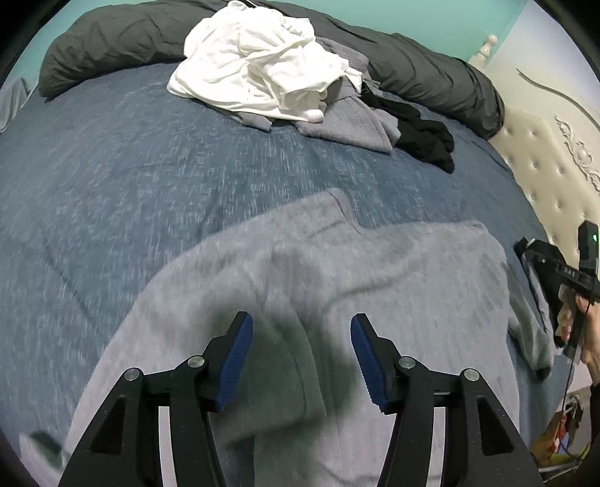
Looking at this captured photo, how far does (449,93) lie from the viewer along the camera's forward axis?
0.561 meters

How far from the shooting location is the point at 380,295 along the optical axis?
24.5cm

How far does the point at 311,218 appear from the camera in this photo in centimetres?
25.1

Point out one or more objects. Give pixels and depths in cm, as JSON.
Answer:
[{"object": "spread light-grey knit sweater", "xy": [375, 285], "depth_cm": 23.6}, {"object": "blue bed", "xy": [131, 169], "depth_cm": 22.4}, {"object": "white crumpled shirt", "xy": [263, 64], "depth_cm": 27.2}]

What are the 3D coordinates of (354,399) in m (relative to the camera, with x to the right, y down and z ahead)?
(0.051, 0.138, 0.184)

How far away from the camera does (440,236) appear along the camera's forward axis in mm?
281

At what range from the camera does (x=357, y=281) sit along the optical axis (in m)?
0.215

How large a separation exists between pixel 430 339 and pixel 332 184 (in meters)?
0.244

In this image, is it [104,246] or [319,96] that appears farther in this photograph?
[319,96]

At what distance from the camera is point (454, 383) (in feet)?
0.205

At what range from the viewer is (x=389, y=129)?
0.372 metres

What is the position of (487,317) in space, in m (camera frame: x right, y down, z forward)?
(0.288, 0.098, 0.260)

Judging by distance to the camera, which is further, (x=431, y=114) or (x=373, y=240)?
(x=431, y=114)

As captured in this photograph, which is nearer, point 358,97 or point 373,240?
point 373,240

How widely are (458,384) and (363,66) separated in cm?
70.9

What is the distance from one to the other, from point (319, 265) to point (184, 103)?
14.54 inches

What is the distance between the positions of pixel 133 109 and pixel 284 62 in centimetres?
28.1

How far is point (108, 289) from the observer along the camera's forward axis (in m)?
0.164
